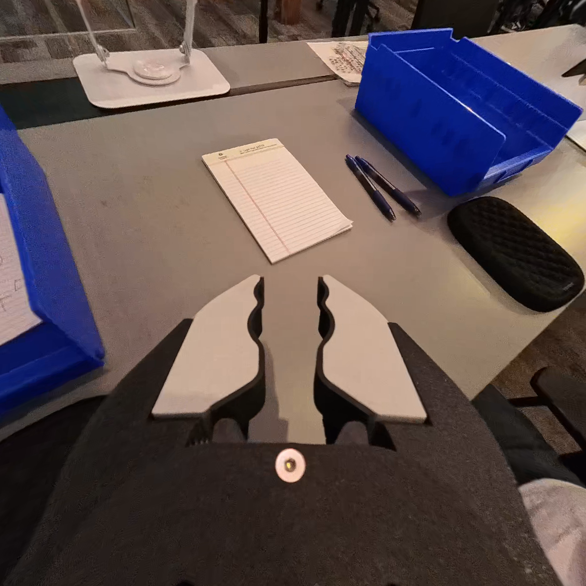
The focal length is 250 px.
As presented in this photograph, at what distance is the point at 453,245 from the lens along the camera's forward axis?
0.35m

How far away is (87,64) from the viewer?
0.41 metres

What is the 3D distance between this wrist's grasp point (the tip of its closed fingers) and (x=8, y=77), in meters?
0.59

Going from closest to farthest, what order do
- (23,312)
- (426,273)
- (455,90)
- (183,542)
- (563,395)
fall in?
1. (183,542)
2. (23,312)
3. (426,273)
4. (563,395)
5. (455,90)

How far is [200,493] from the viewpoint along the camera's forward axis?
0.04 meters

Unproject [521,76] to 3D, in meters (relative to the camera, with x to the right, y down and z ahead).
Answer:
(0.380, -0.360, 0.409)

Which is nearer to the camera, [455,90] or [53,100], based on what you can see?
[53,100]

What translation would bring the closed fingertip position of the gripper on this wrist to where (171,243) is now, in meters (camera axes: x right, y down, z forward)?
(-0.141, -0.050, 0.141)

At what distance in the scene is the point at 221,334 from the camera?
87 mm

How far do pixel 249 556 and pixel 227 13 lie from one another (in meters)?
3.53

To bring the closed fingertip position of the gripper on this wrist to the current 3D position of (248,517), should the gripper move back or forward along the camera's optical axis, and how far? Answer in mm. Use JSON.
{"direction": "back", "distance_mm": 102}

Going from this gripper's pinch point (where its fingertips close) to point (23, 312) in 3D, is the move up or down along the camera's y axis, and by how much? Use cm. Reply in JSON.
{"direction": "down", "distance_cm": 2.5}

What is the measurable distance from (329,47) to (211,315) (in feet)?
2.58

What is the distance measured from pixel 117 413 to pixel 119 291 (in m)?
0.23

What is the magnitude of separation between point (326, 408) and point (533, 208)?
0.55 metres

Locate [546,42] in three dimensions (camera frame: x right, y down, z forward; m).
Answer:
(0.976, -0.966, 0.948)

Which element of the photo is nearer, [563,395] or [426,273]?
[426,273]

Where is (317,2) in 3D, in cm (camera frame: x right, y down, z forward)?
(26.6, -318.1, 269.3)

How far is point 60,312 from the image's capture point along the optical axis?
16.4 centimetres

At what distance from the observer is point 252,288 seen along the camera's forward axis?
0.11m

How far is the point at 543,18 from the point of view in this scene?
3.17 metres

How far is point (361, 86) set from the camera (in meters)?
0.45

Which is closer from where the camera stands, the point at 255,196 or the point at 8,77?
the point at 255,196

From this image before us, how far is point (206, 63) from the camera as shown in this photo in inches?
18.53

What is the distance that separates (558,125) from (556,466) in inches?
20.37

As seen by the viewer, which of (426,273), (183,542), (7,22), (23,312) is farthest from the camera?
(7,22)

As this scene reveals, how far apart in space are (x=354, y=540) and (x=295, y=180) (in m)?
0.38
